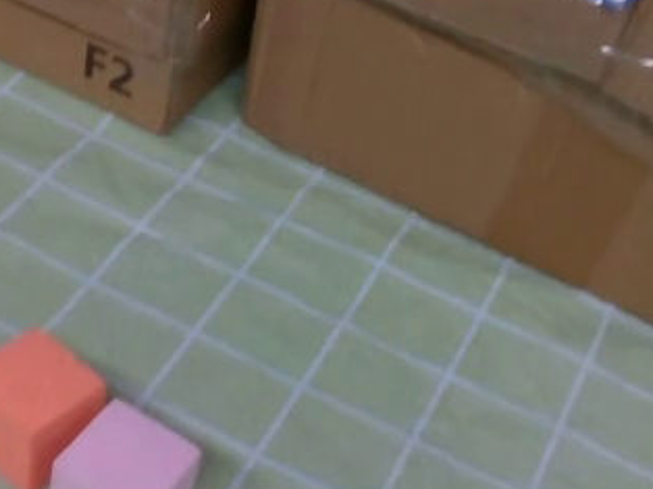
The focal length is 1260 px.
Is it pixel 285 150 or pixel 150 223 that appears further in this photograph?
pixel 285 150

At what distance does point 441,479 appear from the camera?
0.461 m

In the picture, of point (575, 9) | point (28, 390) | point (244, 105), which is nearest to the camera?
point (28, 390)

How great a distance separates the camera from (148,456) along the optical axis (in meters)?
0.401

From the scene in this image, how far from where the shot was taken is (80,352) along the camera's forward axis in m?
0.468

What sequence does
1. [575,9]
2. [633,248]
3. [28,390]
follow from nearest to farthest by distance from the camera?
[28,390], [575,9], [633,248]

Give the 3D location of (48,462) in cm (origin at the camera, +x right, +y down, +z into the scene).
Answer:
(-9.2, 7.2, 41.2)

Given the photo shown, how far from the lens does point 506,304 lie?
53.6cm

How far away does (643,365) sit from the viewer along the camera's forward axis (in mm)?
527

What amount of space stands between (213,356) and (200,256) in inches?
2.14

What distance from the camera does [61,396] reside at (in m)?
0.406

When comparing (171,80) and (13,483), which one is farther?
(171,80)

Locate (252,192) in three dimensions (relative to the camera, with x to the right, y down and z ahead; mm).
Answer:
(-32, -23, 553)

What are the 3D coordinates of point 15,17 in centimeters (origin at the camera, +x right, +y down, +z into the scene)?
(-13.7, -10.0, 55.9)

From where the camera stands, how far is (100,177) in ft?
1.769

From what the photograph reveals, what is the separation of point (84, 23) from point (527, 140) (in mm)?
193

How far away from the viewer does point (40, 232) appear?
509mm

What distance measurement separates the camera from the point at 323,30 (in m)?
0.527

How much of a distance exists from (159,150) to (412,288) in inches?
5.09

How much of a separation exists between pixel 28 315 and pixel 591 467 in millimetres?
222

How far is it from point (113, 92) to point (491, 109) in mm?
168

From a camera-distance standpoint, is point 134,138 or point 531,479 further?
point 134,138

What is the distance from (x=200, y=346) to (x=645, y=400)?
0.181 meters
